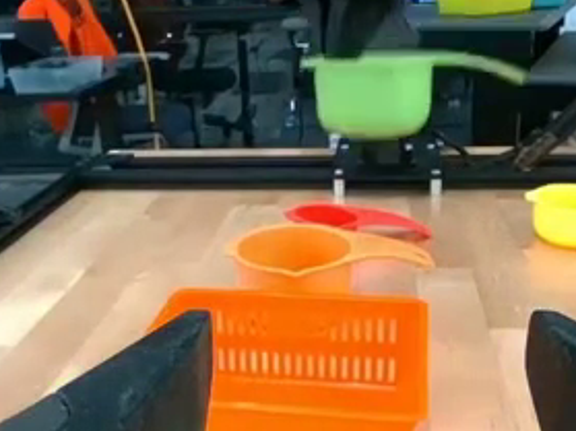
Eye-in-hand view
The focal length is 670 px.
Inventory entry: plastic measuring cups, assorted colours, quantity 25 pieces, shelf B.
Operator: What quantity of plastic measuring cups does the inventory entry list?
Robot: The entry lists 25 pieces.
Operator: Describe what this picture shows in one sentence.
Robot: A robot workspace with a wooden tabletop holding an orange slotted container and colourful plastic cups with handles, while a green one is held up above the table.
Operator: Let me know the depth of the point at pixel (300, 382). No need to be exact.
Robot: It's roughly 41 centimeters from the lens.
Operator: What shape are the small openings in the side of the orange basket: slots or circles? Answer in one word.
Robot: Slots
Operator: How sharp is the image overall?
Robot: The image is rather soft and blurry, with little fine detail.
